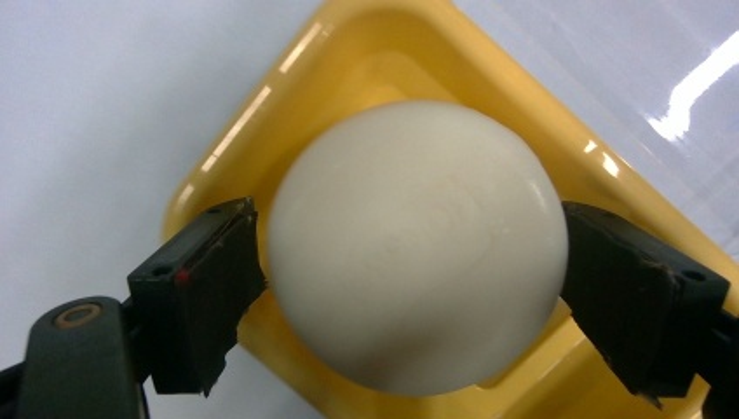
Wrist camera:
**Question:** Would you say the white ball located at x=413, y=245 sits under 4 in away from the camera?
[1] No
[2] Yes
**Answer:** 2

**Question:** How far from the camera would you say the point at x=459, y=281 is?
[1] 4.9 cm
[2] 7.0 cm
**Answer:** 2

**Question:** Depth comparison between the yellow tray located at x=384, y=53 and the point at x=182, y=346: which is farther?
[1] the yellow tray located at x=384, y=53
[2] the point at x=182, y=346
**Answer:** 1

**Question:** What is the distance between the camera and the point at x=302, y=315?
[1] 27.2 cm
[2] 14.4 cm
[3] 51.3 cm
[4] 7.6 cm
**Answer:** 4

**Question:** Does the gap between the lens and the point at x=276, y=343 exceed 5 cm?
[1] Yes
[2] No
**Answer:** 1

